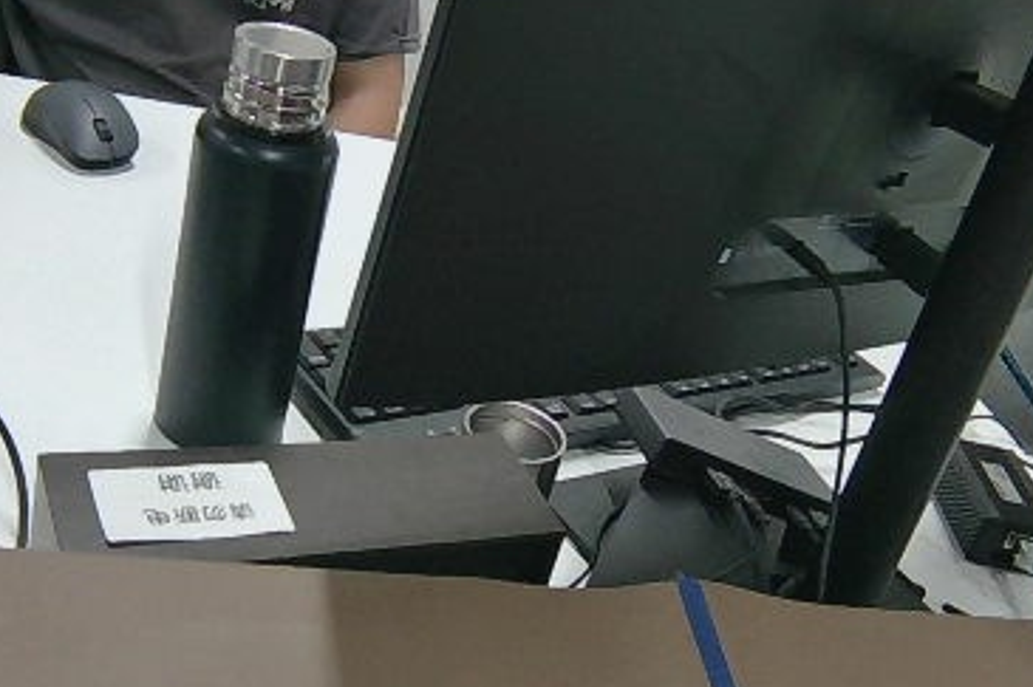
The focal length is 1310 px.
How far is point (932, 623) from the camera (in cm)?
56.4
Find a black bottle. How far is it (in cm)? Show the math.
Position in the image: (261, 156)
Opposite edges: (182, 226), (316, 248)
Size in pixels = √((316 - 182)² + (248 - 226)²) = 136 px
Real size ≈ 6.6 cm
Depth = focal length × real size / size in pixels = 1310 × 6.6 / 136 = 63.6 cm
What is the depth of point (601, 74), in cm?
48.9
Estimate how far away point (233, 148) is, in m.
0.62
